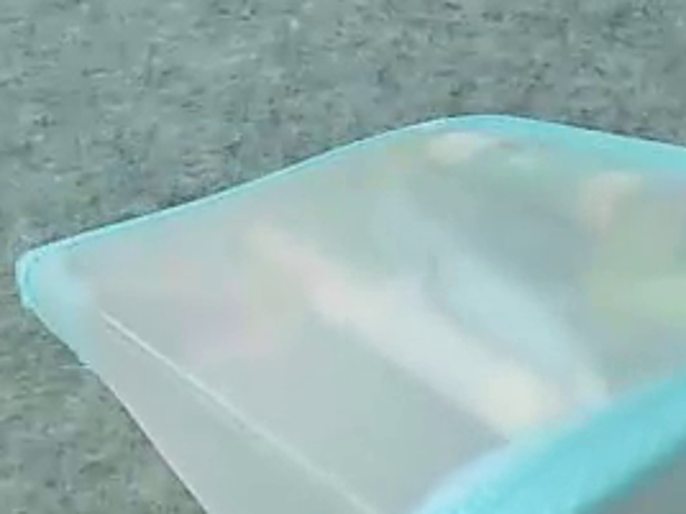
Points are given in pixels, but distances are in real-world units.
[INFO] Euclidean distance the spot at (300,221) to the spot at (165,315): 3.4 centimeters
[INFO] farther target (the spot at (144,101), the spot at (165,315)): The spot at (144,101)
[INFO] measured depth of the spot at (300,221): 24.1 centimeters
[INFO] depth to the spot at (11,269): 29.4 centimeters
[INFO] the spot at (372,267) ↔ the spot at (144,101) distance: 12.1 centimeters
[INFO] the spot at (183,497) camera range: 25.2 centimeters
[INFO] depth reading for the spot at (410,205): 23.7 centimeters
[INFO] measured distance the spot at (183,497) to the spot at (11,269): 7.8 centimeters
